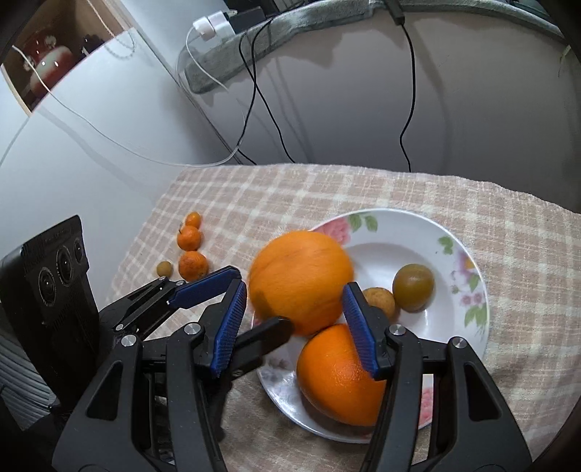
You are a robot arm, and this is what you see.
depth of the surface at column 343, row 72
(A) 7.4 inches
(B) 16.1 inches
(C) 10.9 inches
(C)
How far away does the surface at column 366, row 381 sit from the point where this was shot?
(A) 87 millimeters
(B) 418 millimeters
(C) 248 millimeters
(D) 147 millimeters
(A)
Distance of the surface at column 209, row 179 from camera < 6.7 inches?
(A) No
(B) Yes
(A)
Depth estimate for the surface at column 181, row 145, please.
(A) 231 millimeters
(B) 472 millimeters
(B)
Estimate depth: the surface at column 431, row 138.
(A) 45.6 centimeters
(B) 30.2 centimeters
(B)
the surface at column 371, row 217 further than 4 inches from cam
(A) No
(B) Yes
(B)
